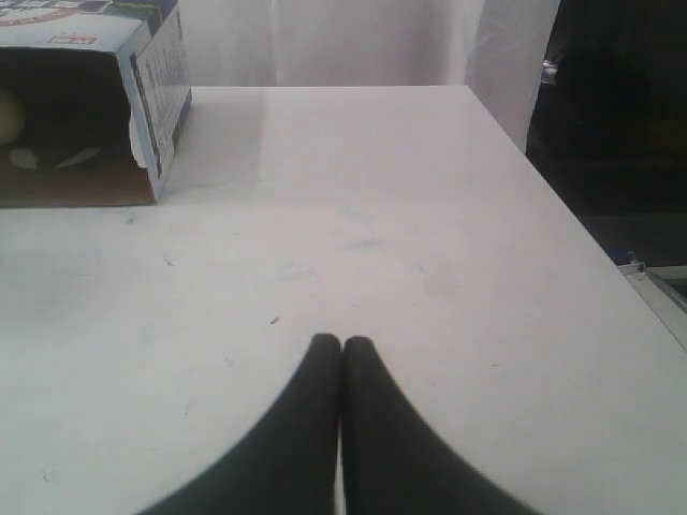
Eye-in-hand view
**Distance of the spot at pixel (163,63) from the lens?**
Its depth is about 52.2 cm.

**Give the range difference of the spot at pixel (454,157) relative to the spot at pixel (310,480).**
Estimated 49.2 cm.

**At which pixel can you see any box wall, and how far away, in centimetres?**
(157,75), 49.4 cm

